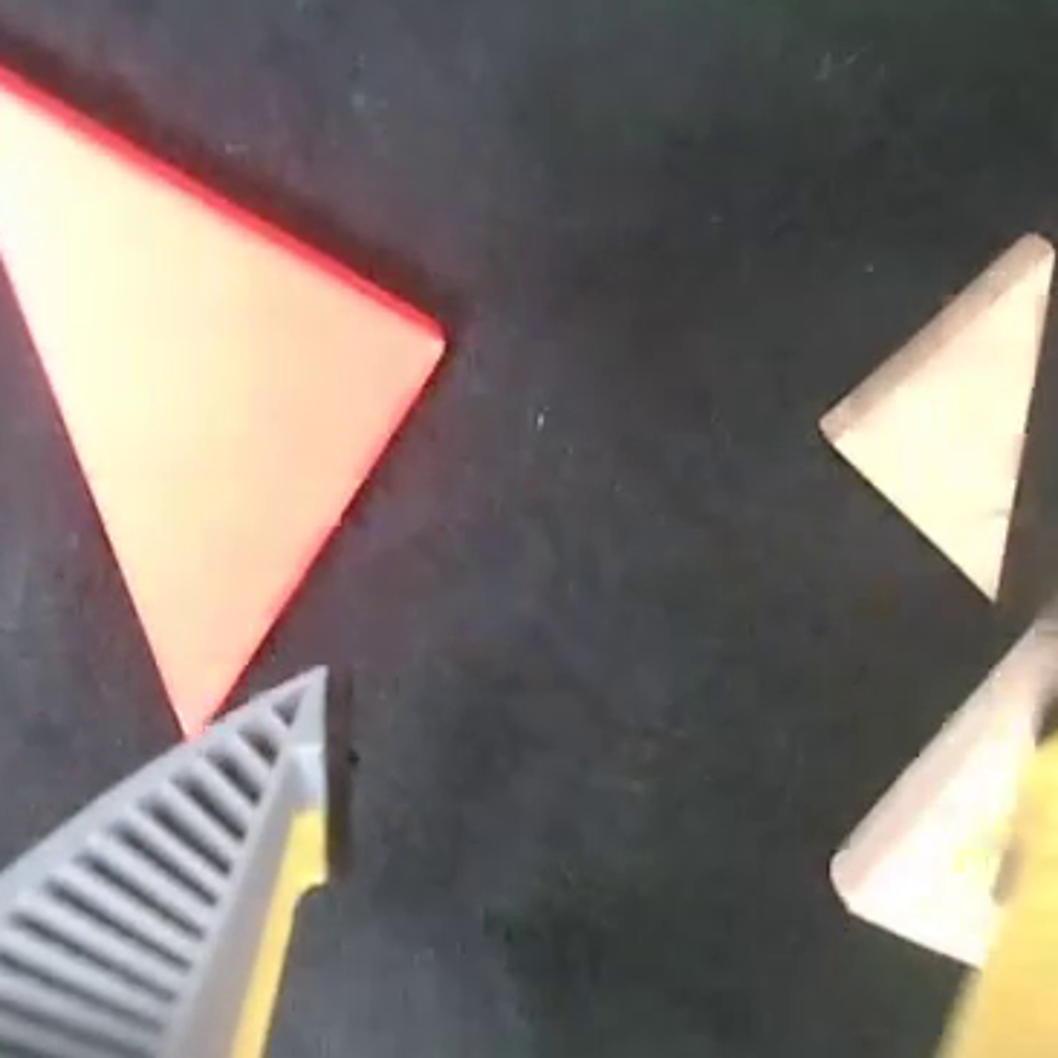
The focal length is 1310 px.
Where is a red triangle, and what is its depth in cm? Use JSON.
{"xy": [186, 368], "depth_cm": 16.4}
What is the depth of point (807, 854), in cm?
20.4
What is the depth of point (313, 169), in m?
0.154
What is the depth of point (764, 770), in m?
0.197
